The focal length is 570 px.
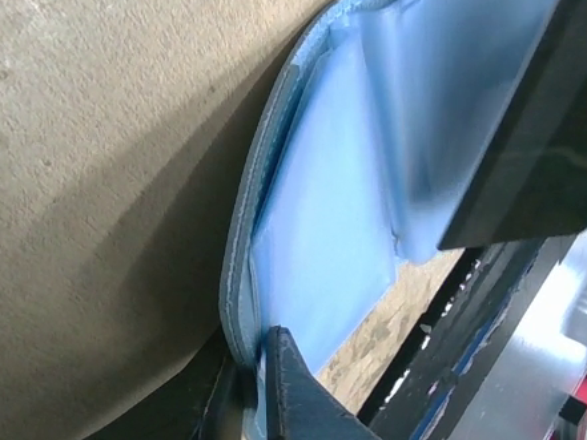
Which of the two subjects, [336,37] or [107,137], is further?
[336,37]

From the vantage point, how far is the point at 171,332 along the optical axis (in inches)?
5.37

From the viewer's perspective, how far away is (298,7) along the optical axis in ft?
0.42

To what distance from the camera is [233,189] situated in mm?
135

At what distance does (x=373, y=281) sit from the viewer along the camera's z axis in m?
0.19

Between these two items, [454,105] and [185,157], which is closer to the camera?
[185,157]

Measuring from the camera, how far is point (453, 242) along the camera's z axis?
17.2 centimetres

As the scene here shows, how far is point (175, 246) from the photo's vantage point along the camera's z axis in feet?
0.42

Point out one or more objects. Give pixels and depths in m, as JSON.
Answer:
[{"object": "black credit card", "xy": [578, 92], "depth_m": 0.137}]

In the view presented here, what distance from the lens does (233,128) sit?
127 mm

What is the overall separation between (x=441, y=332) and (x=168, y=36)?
211mm

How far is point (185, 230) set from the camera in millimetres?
128

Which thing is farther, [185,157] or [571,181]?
[571,181]

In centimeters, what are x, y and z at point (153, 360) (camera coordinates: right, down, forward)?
(-3.4, 3.4, 13.6)

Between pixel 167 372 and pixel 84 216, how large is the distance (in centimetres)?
5.2

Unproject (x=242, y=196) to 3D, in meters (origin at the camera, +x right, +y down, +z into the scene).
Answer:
(-0.011, -0.005, 0.122)

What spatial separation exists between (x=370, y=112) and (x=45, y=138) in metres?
0.08
